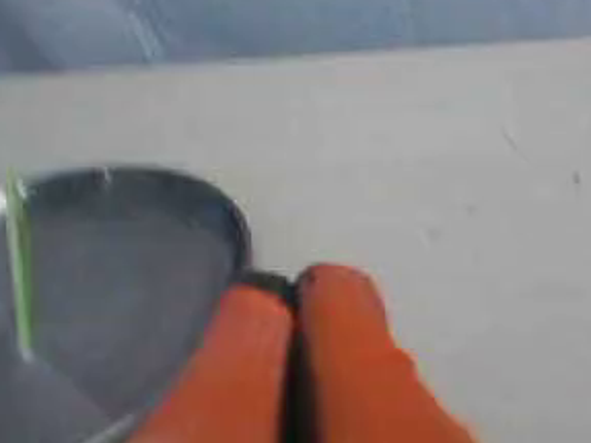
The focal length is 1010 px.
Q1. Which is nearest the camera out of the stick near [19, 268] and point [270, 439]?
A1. Point [270, 439] is in front.

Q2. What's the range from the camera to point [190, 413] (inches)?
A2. Point [190, 413] sits about 3.4 inches away.

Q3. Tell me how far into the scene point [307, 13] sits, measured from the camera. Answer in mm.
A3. It's about 834 millimetres away.

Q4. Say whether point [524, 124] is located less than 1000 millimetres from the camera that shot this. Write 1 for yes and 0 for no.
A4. 1

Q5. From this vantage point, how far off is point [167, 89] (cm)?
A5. It's 75.3 centimetres away.

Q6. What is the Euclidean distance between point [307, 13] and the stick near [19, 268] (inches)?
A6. About 14.3 inches apart.

